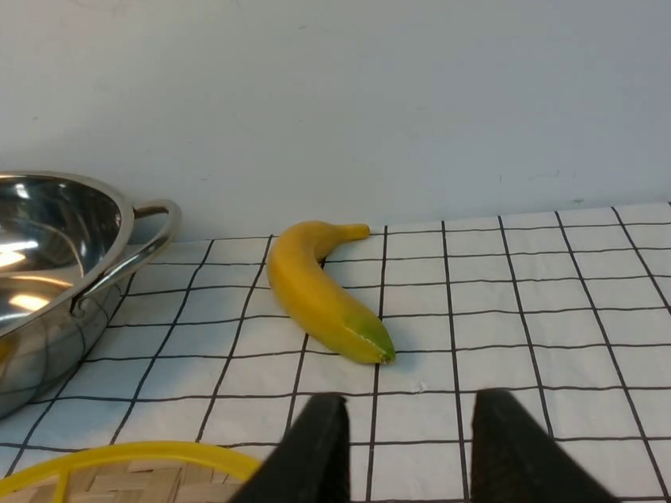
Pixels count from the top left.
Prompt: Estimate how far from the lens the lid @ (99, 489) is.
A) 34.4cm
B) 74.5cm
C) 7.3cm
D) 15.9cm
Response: A

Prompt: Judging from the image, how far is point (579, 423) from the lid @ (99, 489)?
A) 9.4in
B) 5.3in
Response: A

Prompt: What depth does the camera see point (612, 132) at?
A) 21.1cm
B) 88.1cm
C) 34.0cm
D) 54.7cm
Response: D

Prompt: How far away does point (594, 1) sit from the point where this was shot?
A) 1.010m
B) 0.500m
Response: B

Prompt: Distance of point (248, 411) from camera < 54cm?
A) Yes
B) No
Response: A

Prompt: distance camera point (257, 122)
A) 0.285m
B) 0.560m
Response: B

